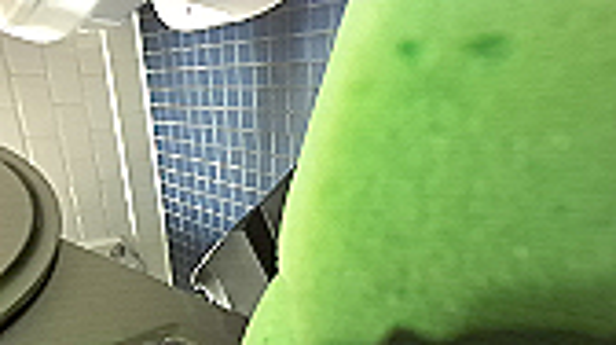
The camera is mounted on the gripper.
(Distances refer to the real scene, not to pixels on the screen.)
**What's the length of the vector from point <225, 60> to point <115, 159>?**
About 51.3 cm apart.

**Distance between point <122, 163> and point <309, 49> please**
About 74.1 cm.

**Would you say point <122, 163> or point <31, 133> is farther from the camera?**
It's point <122, 163>.

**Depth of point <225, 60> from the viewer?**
Looks like 81.2 cm.

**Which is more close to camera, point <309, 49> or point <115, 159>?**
It's point <309, 49>.

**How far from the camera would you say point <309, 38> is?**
65.8 cm from the camera.

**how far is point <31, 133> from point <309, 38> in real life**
Around 77.4 cm.

